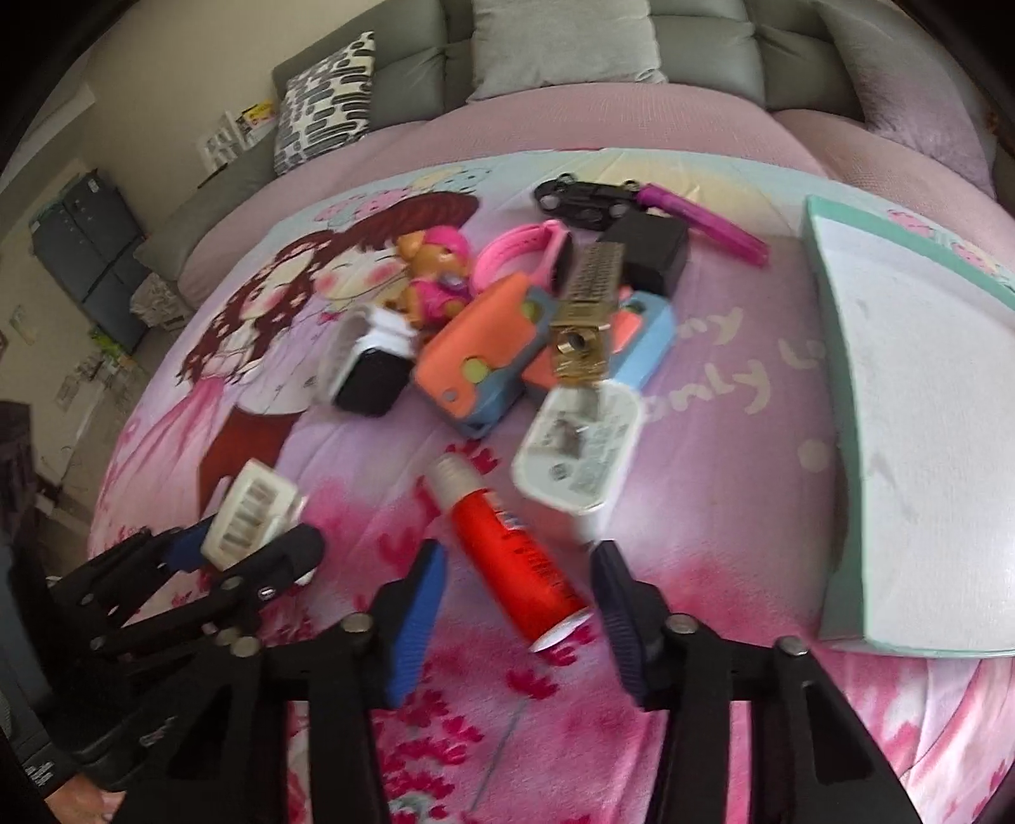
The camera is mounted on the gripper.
The distance from the camera to the white ribbed cap at [452, 479] comes out to 133 millimetres.
The distance from the camera to the black toy car at [565, 198] comes out to 199 millimetres.
The actual distance between the white ribbed cap at [452, 479] and the black toy car at [565, 198] is close to 181 millimetres.
A grasp on the white ribbed cap at [452, 479] requires a jaw opening of about 18 millimetres.
